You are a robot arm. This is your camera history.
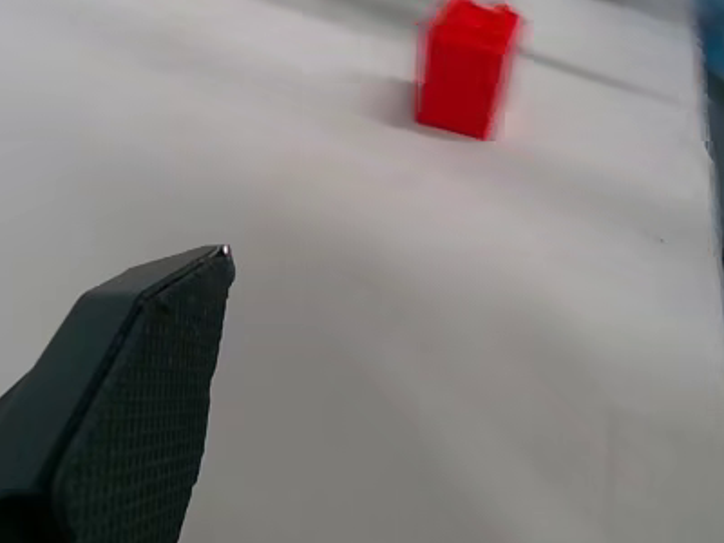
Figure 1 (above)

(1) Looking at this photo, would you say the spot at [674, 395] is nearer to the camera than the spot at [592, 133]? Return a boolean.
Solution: True
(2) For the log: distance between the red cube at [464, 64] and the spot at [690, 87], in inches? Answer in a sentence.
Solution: The spot at [690, 87] lies at a distance from the red cube at [464, 64] of about 5.0in.
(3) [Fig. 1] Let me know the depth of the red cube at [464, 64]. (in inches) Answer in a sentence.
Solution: The image puts the red cube at [464, 64] at a depth of 9.4in.
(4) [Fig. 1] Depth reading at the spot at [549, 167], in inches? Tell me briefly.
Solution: The spot at [549, 167] appears at a camera distance of 9.9in.
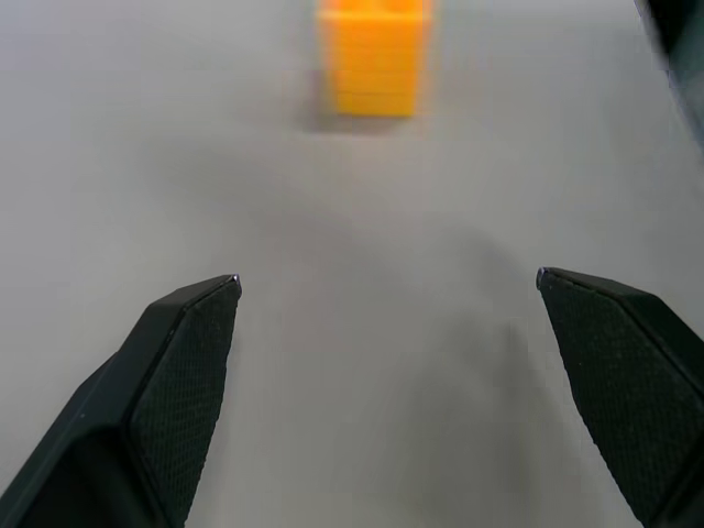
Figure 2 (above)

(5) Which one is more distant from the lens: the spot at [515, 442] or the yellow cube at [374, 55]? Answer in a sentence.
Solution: Of the spot at [515, 442] and the yellow cube at [374, 55], the one sitting further away is the yellow cube at [374, 55].
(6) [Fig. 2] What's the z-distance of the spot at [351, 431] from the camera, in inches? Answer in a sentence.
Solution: In camera coordinates, the spot at [351, 431] has a depth of 4.1in.
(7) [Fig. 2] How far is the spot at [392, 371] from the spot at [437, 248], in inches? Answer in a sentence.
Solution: Going straight from the spot at [392, 371] to the spot at [437, 248] covers 1.5in.
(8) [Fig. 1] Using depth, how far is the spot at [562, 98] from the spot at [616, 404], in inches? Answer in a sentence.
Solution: Between the spot at [562, 98] and the spot at [616, 404], the distance is 5.9in.
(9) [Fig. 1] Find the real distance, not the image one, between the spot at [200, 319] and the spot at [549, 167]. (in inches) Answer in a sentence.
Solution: From the spot at [200, 319] to the spot at [549, 167] it is 7.4in.
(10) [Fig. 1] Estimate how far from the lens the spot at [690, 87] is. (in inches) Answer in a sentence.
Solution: The image puts the spot at [690, 87] at a depth of 11.9in.
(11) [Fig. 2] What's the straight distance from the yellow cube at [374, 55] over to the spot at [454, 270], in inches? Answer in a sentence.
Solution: The distance of the yellow cube at [374, 55] from the spot at [454, 270] is about 2.8in.
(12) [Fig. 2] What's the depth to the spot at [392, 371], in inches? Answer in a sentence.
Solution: The spot at [392, 371] has a depth from the camera of 4.4in.
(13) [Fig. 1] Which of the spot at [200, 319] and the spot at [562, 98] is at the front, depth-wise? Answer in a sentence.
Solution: Of the two, the spot at [200, 319] and the spot at [562, 98], the one nearest the camera is the spot at [200, 319].
